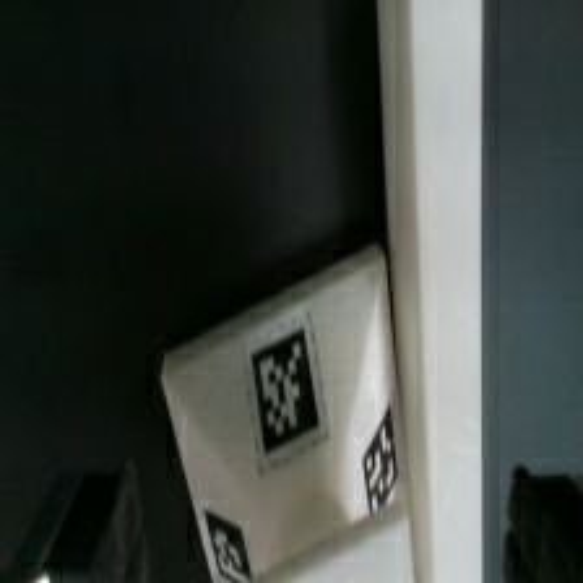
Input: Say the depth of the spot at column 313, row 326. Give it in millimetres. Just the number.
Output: 143
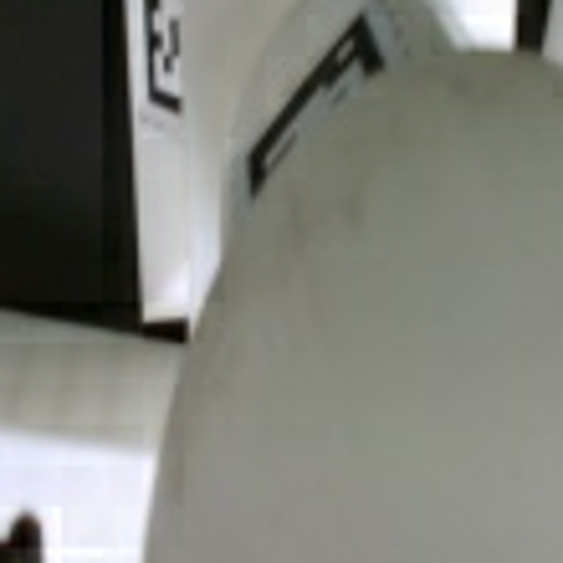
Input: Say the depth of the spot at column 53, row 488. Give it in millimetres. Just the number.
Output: 184
